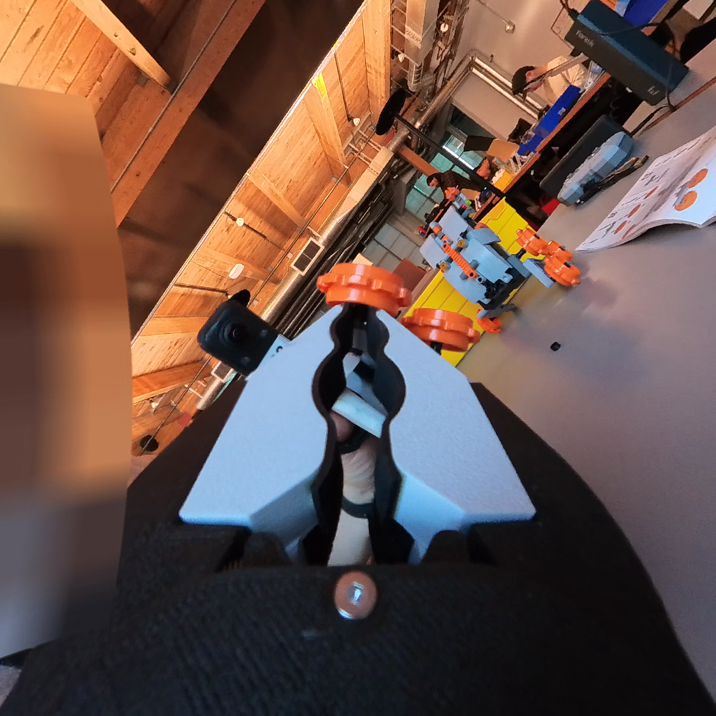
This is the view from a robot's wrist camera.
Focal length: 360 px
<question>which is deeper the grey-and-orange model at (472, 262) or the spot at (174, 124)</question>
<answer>The spot at (174, 124).</answer>
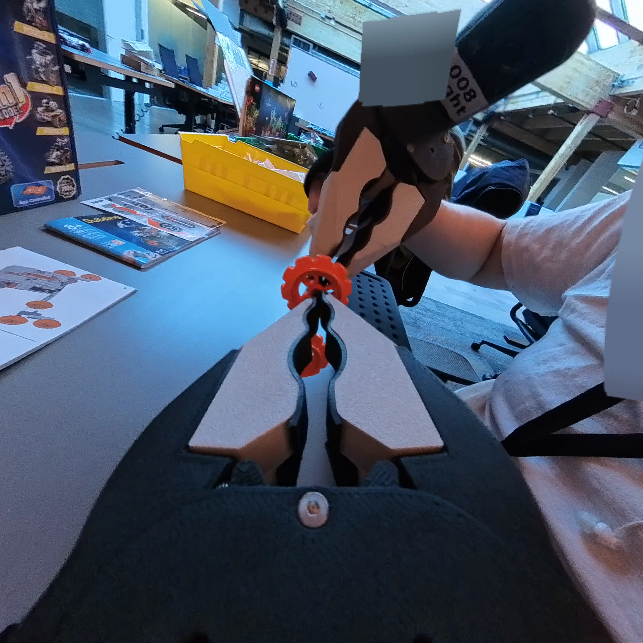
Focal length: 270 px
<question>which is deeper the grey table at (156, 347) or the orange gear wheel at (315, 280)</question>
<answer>The grey table.</answer>
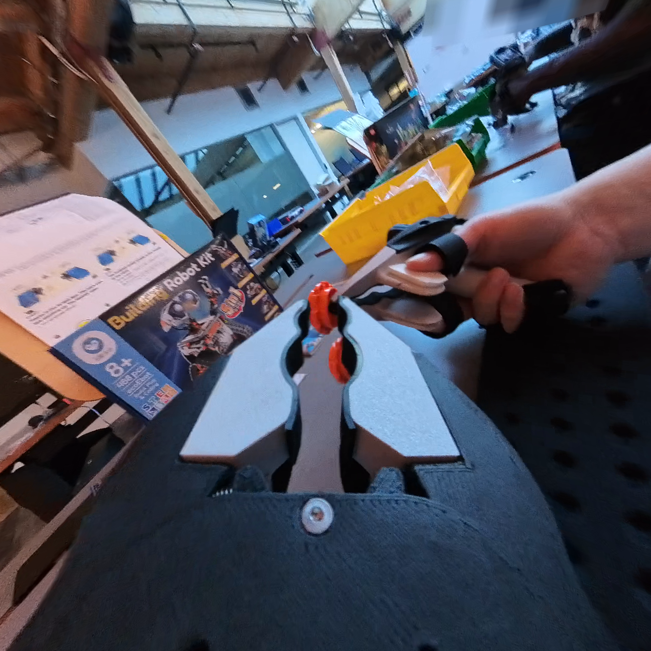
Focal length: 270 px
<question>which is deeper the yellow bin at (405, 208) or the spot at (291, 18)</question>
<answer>The spot at (291, 18).</answer>
